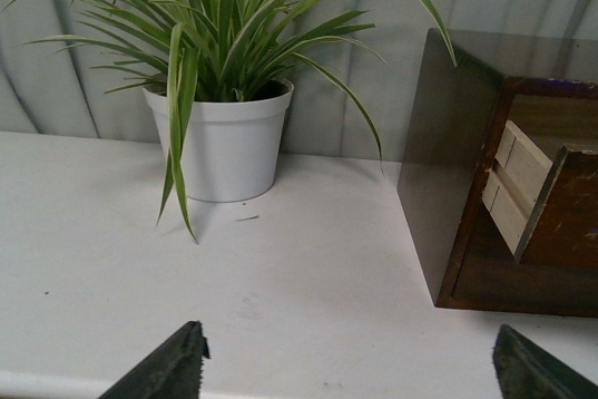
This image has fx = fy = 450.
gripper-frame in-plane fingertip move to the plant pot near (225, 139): Left by 9.7 cm, down by 7.1 cm
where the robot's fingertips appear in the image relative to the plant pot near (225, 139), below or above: Below
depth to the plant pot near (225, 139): 50.4 cm
